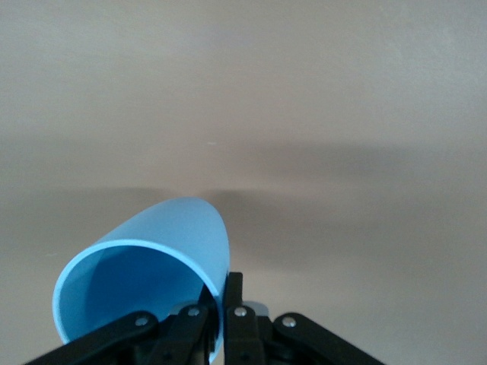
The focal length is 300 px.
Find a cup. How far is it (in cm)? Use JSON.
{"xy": [145, 274], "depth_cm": 19.4}
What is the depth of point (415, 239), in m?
0.31
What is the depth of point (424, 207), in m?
0.30
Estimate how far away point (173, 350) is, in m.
0.09
